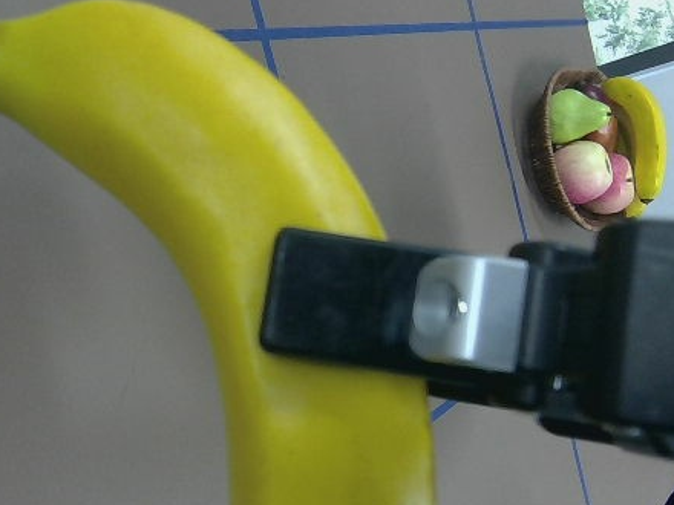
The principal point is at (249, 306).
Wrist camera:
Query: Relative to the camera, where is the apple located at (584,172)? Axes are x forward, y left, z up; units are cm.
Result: [93.0, -43.8, 17.6]
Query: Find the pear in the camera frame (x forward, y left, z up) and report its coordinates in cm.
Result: [92.8, -42.9, 24.9]
